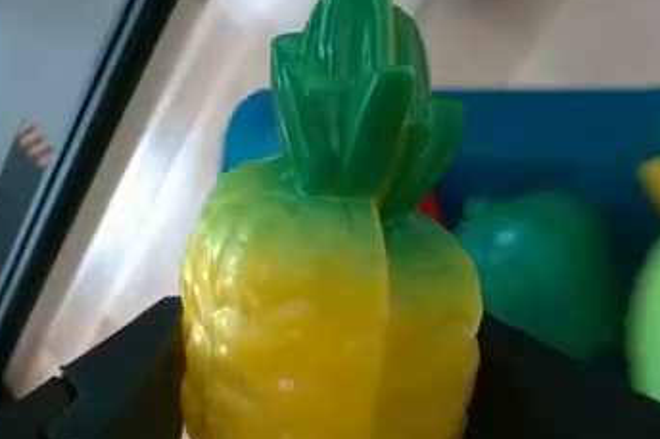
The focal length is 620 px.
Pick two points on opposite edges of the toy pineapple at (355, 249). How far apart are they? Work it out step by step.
Physical span: about 3.8 cm
Edges: (186, 252), (460, 248)
Span in the image = sqrt((460 - 186)^2 + (252 - 248)^2) = 274 px
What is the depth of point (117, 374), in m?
0.075
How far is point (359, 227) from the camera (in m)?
0.080
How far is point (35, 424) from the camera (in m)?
0.063
